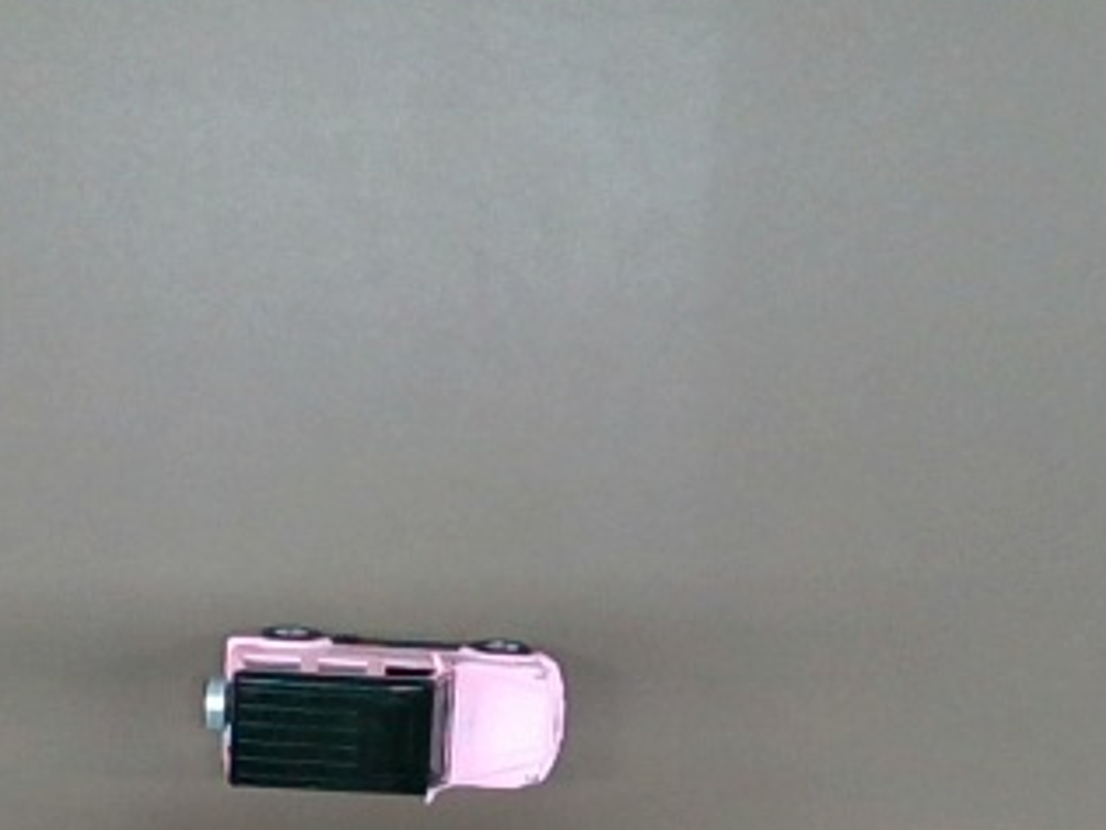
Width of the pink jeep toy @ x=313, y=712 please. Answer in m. Roughly 0.052 meters.
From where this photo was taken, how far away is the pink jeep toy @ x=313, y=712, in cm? 46.7 centimeters or so.
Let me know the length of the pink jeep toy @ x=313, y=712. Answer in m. I'd guess 0.127 meters.
